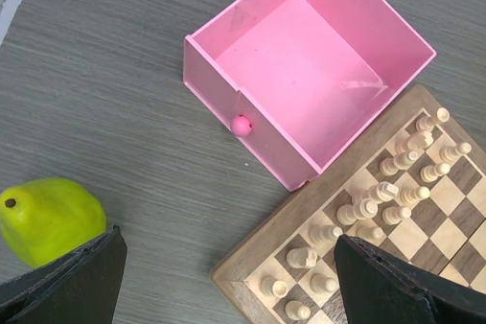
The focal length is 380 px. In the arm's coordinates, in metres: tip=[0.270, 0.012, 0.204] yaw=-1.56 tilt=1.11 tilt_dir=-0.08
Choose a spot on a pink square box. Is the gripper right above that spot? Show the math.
Pink square box: pixel (302, 61)
Spot straight below the gripper: (196, 265)
Error right in the picture ≈ 0.102 m
Error up in the picture ≈ 0.203 m
Picture right, in the arm's axes = (cos(yaw), sin(yaw)) = (cos(-1.56), sin(-1.56)) = (0.011, -1.000)
Picture up, in the arm's axes = (-sin(yaw), cos(yaw)) = (1.000, 0.011)
Move = error right × picture right + error up × picture up = 0.102 × (0.011, -1.000) + 0.203 × (1.000, 0.011) = (0.204, -0.100) m
Goal = tip + move = (0.270, 0.012) + (0.204, -0.100) = (0.474, -0.088) m
Length of the move = √(0.204² + (-0.100)²) = 0.227 m
Lined up (within 0.02 m)? 0.227 ≥ 0.02, so no
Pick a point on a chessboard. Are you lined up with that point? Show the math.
Chessboard: pixel (476, 234)
Spot straight below the gripper: (196, 265)
Error right in the picture ≈ 0.265 m
Error up in the picture ≈ 0.028 m
Picture right, in the arm's axes = (cos(yaw), sin(yaw)) = (cos(-1.56), sin(-1.56)) = (0.011, -1.000)
Picture up, in the arm's axes = (-sin(yaw), cos(yaw)) = (1.000, 0.011)
Move = error right × picture right + error up × picture up = 0.265 × (0.011, -1.000) + 0.028 × (1.000, 0.011) = (0.031, -0.265) m
Goal = tip + move = (0.270, 0.012) + (0.031, -0.265) = (0.301, -0.253) m
Length of the move = √(0.031² + (-0.265)²) = 0.267 m
Lined up (within 0.02 m)? 0.267 ≥ 0.02, so no
